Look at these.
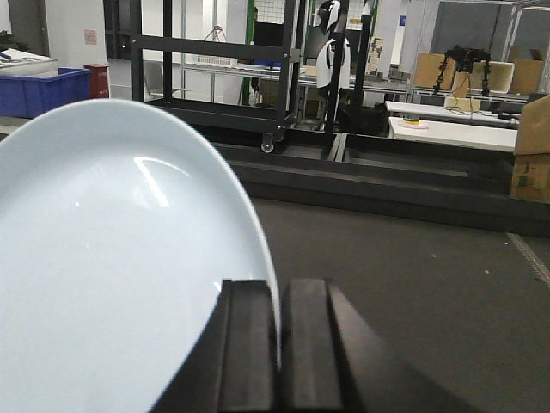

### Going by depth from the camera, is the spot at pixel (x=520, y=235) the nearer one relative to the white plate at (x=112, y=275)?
no

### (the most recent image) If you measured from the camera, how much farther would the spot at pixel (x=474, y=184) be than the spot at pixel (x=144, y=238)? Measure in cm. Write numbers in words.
ninety-eight centimetres

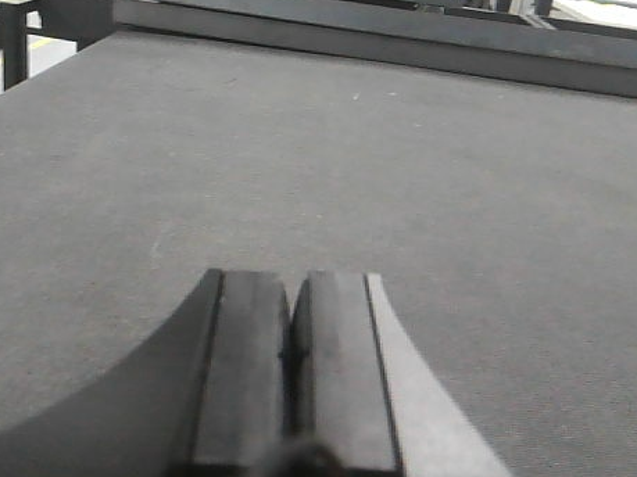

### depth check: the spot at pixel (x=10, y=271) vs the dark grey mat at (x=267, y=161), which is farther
the dark grey mat at (x=267, y=161)

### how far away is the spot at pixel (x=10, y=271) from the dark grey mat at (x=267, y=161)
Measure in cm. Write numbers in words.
twenty-six centimetres

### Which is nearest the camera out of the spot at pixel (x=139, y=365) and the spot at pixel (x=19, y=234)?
the spot at pixel (x=139, y=365)

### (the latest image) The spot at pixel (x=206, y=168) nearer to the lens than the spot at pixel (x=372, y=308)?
no

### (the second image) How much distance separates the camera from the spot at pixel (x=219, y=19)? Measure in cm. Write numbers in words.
ninety-seven centimetres

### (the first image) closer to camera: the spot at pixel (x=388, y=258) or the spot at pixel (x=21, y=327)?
the spot at pixel (x=21, y=327)

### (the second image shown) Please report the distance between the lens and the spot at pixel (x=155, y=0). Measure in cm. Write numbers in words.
ninety-six centimetres

